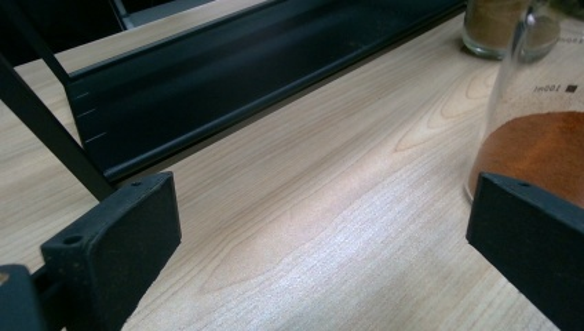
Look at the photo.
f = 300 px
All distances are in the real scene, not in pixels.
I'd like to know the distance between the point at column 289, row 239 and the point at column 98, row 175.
103 mm

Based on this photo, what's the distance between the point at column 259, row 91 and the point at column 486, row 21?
168 mm

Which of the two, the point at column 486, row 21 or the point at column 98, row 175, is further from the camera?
the point at column 486, row 21

